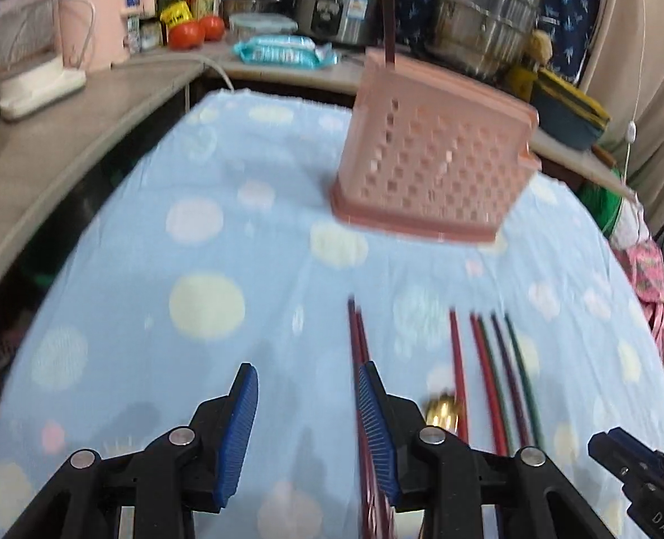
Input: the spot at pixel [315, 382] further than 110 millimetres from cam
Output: yes
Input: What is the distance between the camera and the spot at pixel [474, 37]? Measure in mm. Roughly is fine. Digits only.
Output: 628
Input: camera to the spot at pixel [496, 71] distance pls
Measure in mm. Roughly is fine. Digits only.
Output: 695
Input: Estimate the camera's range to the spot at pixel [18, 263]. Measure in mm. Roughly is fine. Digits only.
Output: 200
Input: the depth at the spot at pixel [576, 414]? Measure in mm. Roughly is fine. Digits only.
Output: 223
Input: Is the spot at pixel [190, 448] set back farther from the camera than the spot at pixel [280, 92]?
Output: no
